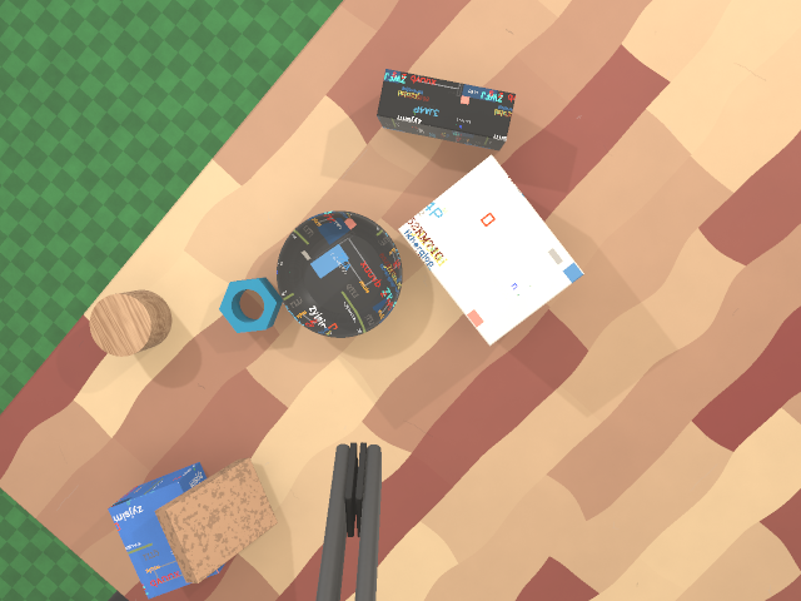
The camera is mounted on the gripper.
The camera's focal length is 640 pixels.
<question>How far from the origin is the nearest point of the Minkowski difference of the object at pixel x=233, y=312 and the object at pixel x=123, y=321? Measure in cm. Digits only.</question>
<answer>4.6</answer>
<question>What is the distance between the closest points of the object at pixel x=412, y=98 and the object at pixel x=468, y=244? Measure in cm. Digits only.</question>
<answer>1.4</answer>
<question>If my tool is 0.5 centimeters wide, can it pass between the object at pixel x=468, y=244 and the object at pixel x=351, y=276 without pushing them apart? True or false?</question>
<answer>true</answer>
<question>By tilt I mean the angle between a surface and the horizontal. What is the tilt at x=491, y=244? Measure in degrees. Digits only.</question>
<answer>0</answer>
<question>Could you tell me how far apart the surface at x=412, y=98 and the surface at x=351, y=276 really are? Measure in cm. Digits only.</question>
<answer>13.8</answer>
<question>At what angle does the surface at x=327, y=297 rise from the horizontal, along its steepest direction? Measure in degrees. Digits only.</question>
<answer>0</answer>
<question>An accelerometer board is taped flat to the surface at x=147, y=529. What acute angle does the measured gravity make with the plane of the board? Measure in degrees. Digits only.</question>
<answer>90</answer>
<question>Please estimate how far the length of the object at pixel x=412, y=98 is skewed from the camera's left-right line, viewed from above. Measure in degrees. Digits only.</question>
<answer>12</answer>
